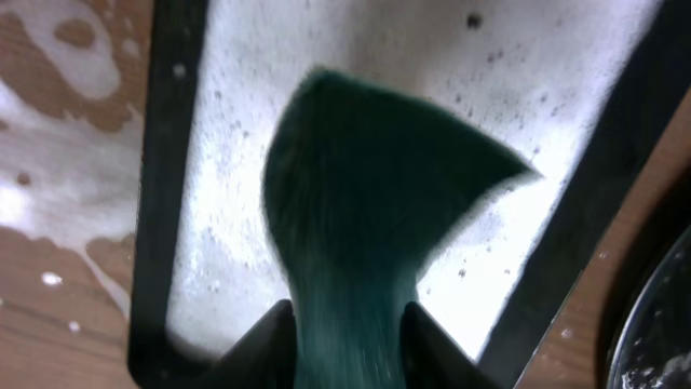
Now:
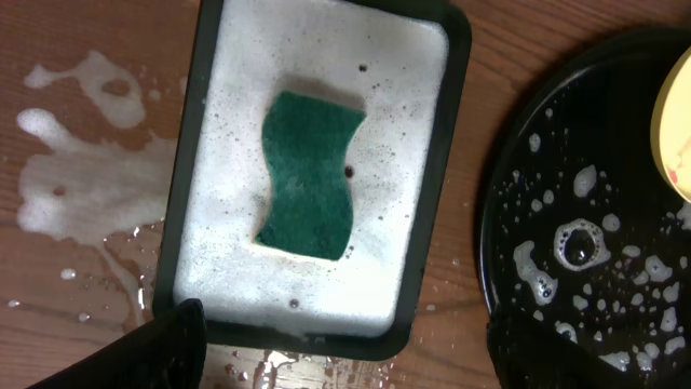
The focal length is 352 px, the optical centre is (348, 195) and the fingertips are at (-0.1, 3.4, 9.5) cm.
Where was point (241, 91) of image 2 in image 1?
[259, 57]
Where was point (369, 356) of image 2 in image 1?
out of view
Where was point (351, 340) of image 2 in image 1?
out of view
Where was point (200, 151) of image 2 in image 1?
[192, 153]
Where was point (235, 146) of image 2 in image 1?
[241, 145]
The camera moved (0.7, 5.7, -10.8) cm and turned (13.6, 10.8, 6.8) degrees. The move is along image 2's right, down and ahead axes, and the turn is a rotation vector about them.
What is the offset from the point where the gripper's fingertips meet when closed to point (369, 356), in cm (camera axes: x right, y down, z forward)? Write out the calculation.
Match in image 1: out of view, so can't triangulate
Depth ≈ 27.7 cm
Right of the camera = (x - centre x) × depth / focal length = (369 - 348) × 27.7 / 352 = 1.7 cm
Down from the camera = (y - centre y) × depth / focal length = (356 - 195) × 27.7 / 352 = 12.7 cm
From the fingertips = (right, down, depth) - fingertips = (1.7, 12.7, 27.7) - (-0.1, 3.4, 9.5) = (1.8, 9.3, 18.2) cm
Would the fingertips close on that exact spot? no
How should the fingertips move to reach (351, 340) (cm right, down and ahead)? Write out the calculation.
Match in image 1: out of view, so can't triangulate
Depth ≈ 28.1 cm
Right of the camera = (x - centre x) × depth / focal length = (351 - 348) × 28.1 / 352 = 0.2 cm
Down from the camera = (y - centre y) × depth / focal length = (340 - 195) × 28.1 / 352 = 11.6 cm
From the fingertips = (right, down, depth) - fingertips = (0.2, 11.6, 28.1) - (-0.1, 3.4, 9.5) = (0.3, 8.2, 18.6) cm
Would the fingertips close on that exact spot? no
